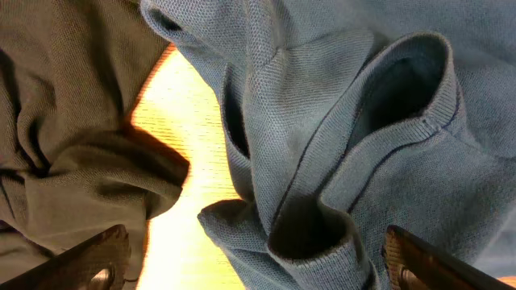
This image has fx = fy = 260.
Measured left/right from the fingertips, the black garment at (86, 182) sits 93 millimetres left.
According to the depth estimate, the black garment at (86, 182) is 142 millimetres from the camera.
